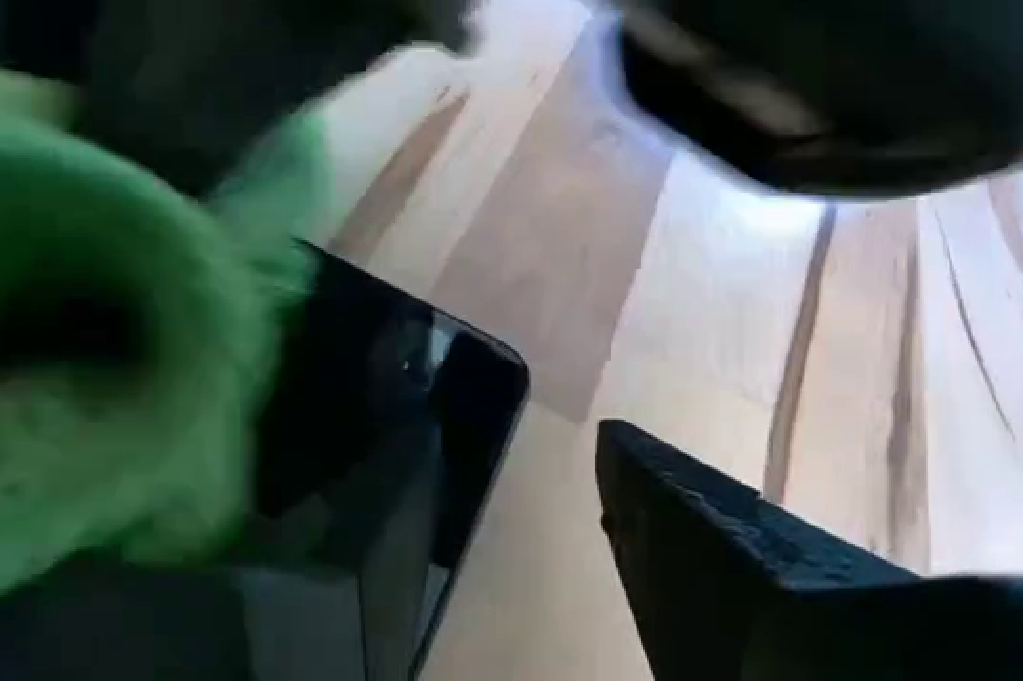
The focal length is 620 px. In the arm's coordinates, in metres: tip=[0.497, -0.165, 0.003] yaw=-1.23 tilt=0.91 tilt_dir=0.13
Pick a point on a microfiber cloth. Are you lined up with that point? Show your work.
Microfiber cloth: pixel (69, 298)
Going straight down, the gripper lands at: (501, 473)
Gap right in the image: about -0.073 m
Gap up in the image: about 0.011 m
Image right, in the arm's axes = (cos(yaw), sin(yaw)) = (cos(-1.23), sin(-1.23)) = (0.334, -0.942)
Image up, in the arm's axes = (-sin(yaw), cos(yaw)) = (0.942, 0.334)
Move = gap right * image right + gap up * image up = -0.073 * (0.334, -0.942) + 0.011 * (0.942, 0.334) = (-0.014, 0.072) m
New position = tip + move = (0.497, -0.165) + (-0.014, 0.072) = (0.483, -0.093) m
Length of the move = sqrt((-0.014)^2 + 0.072^2) = 0.073 m
Lined up (within 0.02 m)? 0.073 >= 0.02, so no
